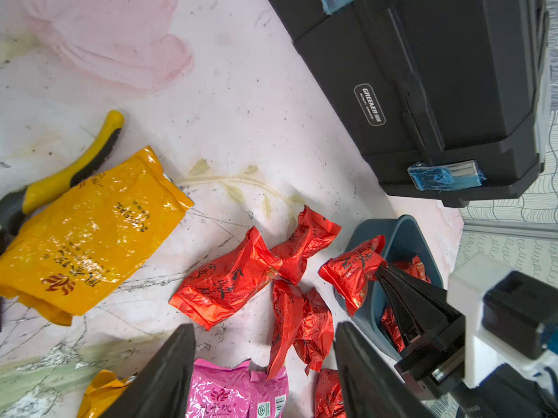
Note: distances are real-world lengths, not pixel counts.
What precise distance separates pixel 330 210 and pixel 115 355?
278mm

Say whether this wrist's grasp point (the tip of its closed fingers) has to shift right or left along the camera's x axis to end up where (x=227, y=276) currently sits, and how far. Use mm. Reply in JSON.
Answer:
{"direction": "left", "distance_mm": 38}

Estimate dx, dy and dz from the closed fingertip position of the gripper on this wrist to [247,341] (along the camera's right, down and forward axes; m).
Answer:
(-0.030, 0.087, 0.161)

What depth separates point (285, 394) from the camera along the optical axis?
26.4 cm

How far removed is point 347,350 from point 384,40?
0.244 m

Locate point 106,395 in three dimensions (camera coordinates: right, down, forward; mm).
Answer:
(-115, 117, 152)

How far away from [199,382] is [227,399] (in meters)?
0.030

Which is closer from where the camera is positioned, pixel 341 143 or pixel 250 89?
pixel 250 89

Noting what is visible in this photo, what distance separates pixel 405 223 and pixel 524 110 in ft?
0.551

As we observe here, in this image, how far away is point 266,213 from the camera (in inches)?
10.51

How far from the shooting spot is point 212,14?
21.5 cm

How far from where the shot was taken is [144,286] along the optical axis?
0.621 feet

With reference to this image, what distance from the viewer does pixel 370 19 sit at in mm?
207

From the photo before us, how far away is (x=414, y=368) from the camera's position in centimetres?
21.4

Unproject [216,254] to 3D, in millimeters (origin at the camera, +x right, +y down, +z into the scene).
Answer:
(-63, 42, 229)

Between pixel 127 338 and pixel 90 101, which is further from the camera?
pixel 127 338

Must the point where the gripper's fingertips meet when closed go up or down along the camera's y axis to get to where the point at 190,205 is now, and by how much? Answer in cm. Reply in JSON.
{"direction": "up", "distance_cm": 5.1}

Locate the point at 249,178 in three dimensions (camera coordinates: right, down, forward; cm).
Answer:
(-3.2, -3.1, 25.0)

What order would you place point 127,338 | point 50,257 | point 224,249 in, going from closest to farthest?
point 50,257, point 127,338, point 224,249

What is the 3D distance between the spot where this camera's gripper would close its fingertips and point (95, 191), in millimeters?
130

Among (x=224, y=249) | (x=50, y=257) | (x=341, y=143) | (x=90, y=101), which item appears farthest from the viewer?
(x=341, y=143)

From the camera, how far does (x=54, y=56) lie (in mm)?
146

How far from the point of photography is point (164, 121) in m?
0.193

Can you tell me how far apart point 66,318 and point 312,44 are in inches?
12.62

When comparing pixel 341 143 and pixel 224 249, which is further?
pixel 341 143

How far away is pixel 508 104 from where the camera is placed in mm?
231

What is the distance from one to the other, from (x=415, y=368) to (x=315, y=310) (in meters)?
0.100
